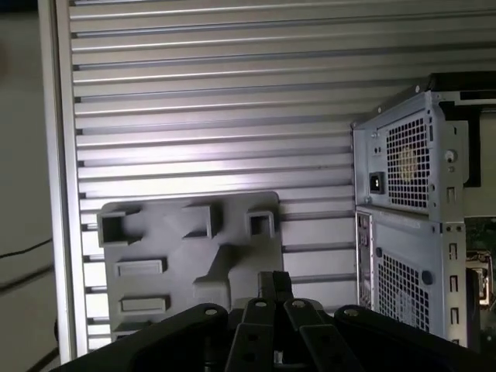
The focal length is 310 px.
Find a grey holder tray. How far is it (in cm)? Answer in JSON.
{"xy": [180, 253], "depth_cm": 37.1}
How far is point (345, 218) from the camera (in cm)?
37.4
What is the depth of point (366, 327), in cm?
9.9
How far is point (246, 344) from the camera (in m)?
0.085
